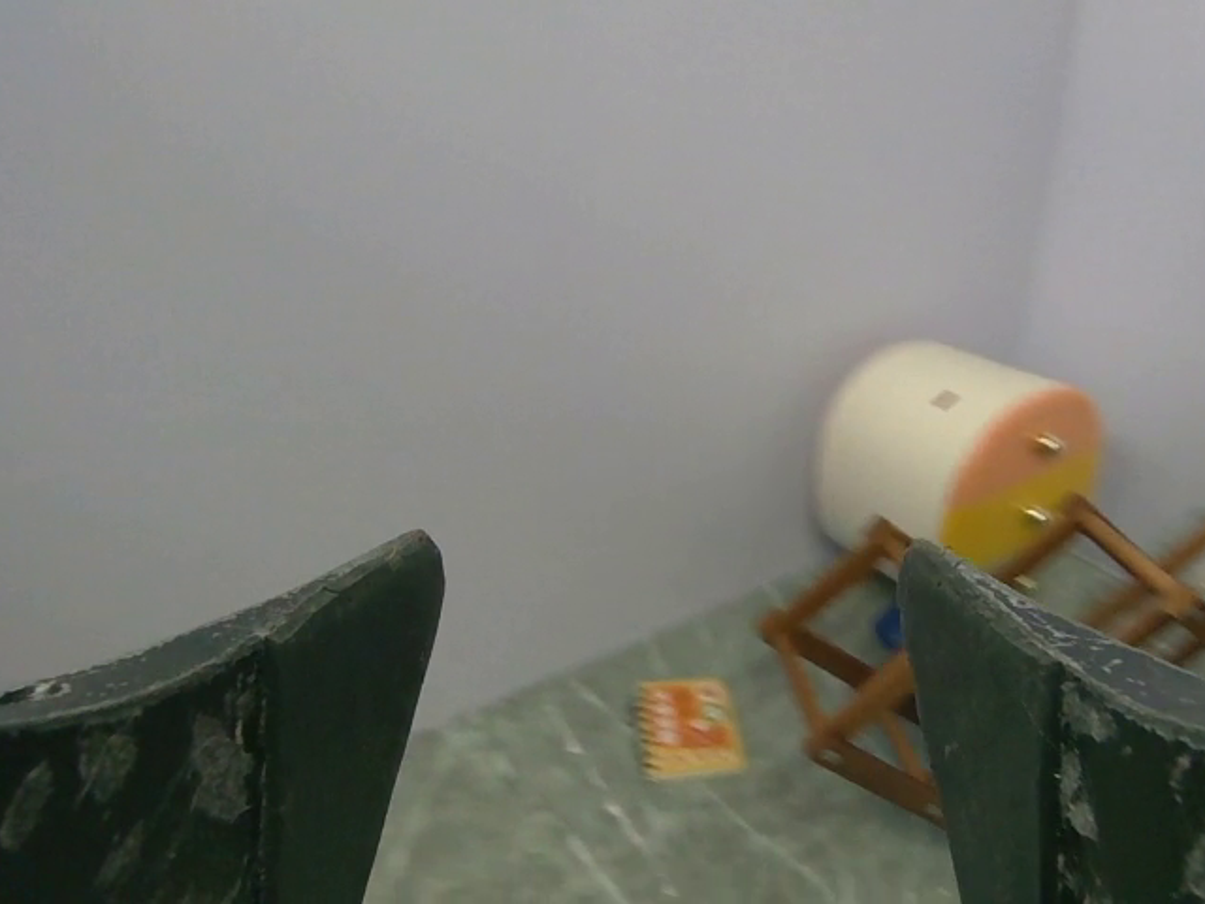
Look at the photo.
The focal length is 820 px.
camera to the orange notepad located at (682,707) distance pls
The estimated depth of the orange notepad located at (682,707) from the camera is 72.1 cm.

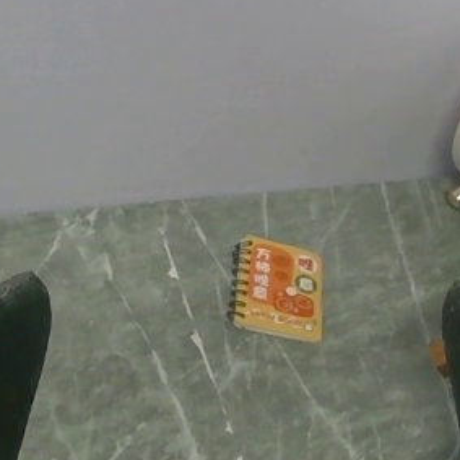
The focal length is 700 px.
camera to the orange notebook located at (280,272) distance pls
The estimated depth of the orange notebook located at (280,272) from the camera is 66.2 cm.

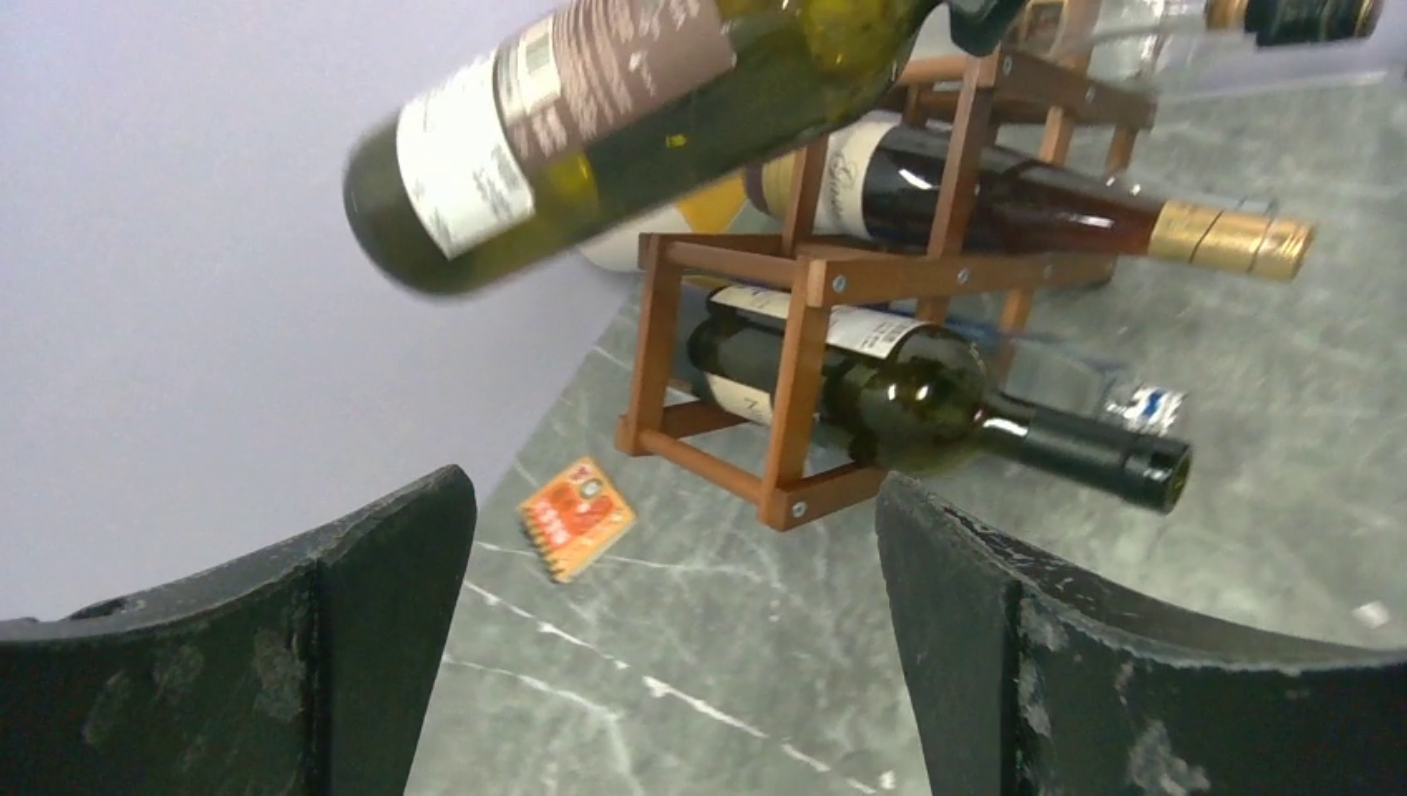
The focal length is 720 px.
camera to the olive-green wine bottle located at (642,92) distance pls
The estimated depth of the olive-green wine bottle located at (642,92) from the camera is 21.5 cm.

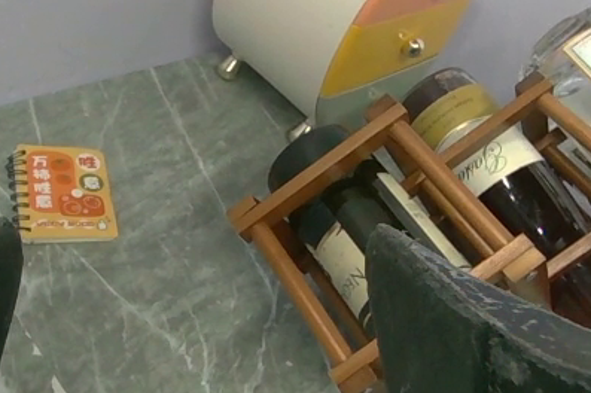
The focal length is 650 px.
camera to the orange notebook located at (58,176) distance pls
The estimated depth of the orange notebook located at (58,176) from the camera is 56.6 cm.

